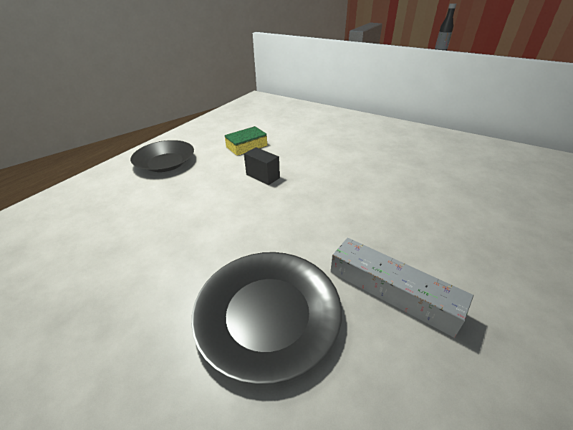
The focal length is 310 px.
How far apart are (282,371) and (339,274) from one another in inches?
6.59

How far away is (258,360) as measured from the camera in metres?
0.36

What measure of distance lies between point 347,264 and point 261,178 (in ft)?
0.99

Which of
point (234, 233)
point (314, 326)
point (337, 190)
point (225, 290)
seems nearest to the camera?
point (314, 326)

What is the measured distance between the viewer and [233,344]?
0.38 metres

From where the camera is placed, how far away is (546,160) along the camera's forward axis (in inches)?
28.38

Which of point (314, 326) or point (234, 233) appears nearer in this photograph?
point (314, 326)

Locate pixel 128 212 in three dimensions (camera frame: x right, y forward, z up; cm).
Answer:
(-30.2, 59.8, 0.5)

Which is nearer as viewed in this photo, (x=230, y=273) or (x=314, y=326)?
(x=314, y=326)

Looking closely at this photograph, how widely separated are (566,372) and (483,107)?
2.237ft

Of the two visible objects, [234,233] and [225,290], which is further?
[234,233]

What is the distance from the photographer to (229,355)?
0.37 meters

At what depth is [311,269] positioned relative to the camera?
46.0cm

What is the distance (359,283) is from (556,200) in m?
0.47

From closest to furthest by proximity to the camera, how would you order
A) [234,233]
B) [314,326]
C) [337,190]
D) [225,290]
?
[314,326] → [225,290] → [234,233] → [337,190]

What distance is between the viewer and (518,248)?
508mm

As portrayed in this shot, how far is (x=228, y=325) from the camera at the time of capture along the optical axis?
40.5 cm

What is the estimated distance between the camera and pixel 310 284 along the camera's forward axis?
1.459 feet

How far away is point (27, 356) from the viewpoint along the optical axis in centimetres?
38.1

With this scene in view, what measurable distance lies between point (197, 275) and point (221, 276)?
0.05 metres

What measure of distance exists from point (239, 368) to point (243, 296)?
0.348 feet

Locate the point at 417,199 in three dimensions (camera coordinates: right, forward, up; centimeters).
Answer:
(25.8, 61.4, 3.0)

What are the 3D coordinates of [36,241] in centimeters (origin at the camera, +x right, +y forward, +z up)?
(-43.3, 54.0, -4.5)
